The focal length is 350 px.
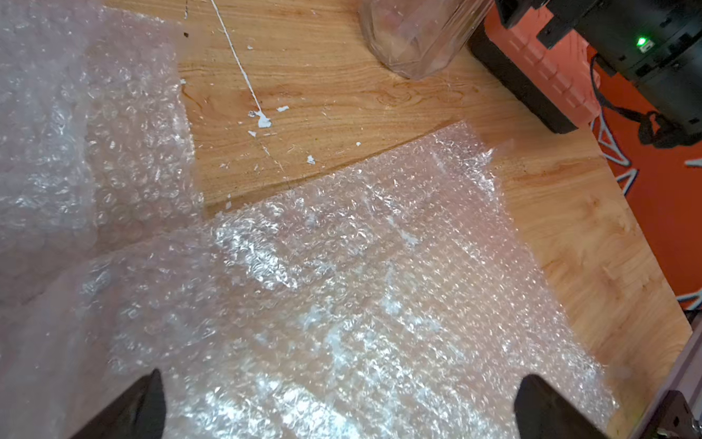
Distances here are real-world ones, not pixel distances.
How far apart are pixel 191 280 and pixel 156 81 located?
0.108 meters

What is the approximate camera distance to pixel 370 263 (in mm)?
262

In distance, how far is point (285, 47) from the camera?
27.8 cm

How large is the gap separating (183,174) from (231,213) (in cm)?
3.5

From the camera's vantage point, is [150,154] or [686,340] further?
[686,340]

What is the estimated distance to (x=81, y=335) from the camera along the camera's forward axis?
16.4 centimetres

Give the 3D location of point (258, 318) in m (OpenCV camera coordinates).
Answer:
(-0.054, 0.053, 0.209)

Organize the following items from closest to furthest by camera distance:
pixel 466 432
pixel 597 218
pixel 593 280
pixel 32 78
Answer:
pixel 32 78
pixel 466 432
pixel 593 280
pixel 597 218

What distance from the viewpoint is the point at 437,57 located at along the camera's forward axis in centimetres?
33.1

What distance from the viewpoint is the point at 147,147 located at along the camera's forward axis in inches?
7.64

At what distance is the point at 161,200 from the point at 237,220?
0.043 m

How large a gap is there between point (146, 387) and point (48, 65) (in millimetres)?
184

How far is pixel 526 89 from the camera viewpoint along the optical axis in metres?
0.441

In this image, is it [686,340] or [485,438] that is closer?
[485,438]

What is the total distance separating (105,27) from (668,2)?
0.330 metres

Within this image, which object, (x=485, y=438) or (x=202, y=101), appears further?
(x=485, y=438)

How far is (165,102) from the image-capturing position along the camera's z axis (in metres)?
0.195

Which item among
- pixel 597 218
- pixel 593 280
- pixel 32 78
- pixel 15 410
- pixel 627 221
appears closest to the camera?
pixel 15 410

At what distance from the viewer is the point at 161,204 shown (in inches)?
7.73

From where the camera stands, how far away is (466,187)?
340 millimetres

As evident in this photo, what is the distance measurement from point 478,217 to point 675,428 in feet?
1.017

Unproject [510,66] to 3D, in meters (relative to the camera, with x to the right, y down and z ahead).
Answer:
(0.193, -0.175, 0.423)

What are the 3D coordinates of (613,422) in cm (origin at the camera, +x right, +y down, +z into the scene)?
(25.0, 18.0, 35.8)
